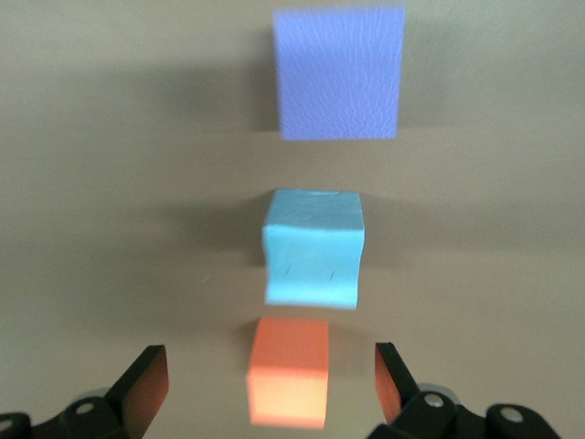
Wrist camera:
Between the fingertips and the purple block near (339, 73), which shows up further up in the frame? the purple block near (339, 73)
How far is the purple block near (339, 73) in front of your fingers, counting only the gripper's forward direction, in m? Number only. 0.018
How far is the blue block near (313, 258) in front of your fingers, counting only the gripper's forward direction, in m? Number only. 0.056
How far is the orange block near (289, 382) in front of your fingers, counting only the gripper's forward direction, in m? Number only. 0.108
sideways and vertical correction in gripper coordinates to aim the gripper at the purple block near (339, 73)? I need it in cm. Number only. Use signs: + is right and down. [3.2, -12.8]
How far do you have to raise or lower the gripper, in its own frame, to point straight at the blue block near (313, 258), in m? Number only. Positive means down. -0.031
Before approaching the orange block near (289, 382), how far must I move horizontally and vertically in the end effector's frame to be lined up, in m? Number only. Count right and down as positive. [0.007, 0.082]
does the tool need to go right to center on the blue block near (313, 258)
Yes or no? yes
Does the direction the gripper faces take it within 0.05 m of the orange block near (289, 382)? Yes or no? no
